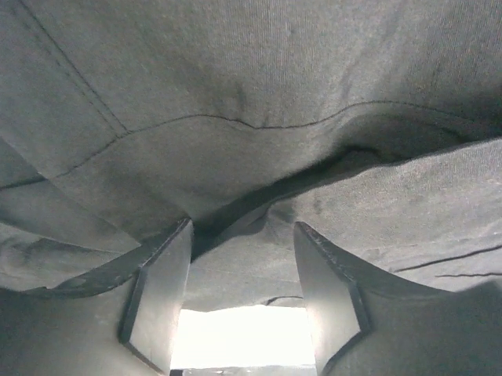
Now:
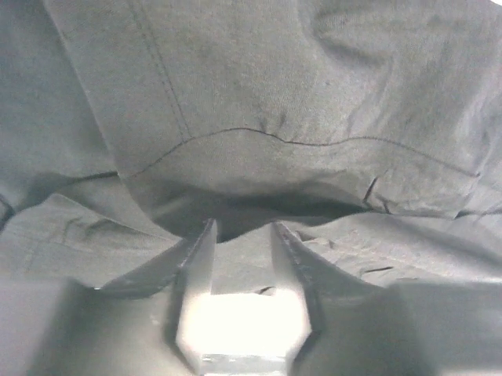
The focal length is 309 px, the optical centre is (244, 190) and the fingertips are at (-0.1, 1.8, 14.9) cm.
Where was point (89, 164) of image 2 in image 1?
[8, 170]
